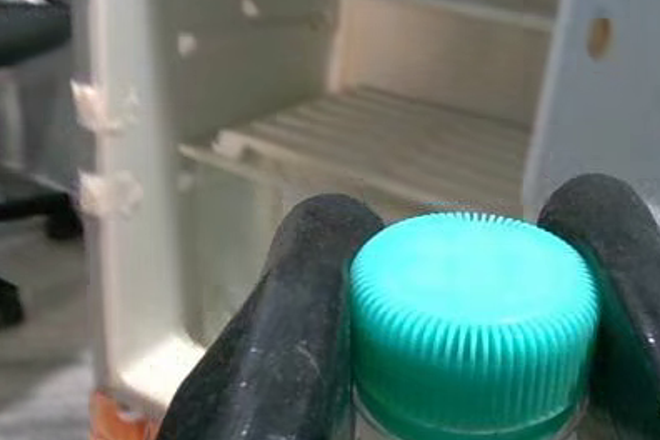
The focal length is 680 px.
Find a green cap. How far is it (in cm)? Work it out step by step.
Pixel: (474, 304)
Edges: (354, 336), (594, 336)
Size in pixels = 594 - 354 = 240 px
True size: about 2.6 cm
Distance = focal length * true size / size in pixels = 680 * 2.6 / 240 = 7.4 cm
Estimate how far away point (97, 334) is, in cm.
66.1
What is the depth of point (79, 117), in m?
0.571
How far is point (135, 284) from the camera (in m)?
0.652
